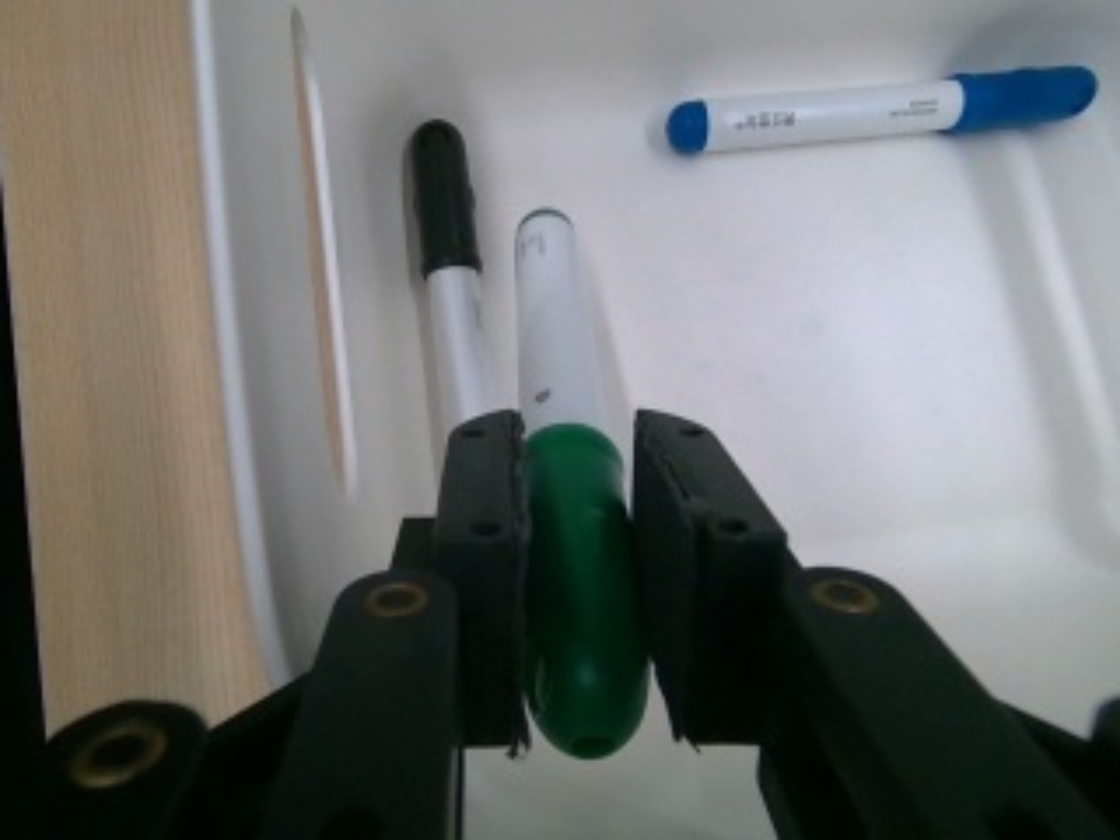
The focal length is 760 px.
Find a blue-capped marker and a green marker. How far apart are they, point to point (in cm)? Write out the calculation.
Blue-capped marker: pixel (971, 103), depth ≈ 22.8 cm
Green marker: pixel (589, 656), depth ≈ 8.5 cm
Offset in the image plane ≈ 17.9 cm
Depth offset = 22.8 − 8.5 = 14.3 cm
Total distance = √(offset in the image plane² + depth offset²) = √(17.9² + 14.3²) = 22.9 cm
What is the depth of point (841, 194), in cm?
23.8
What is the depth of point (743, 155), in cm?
23.6
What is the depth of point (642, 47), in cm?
21.9
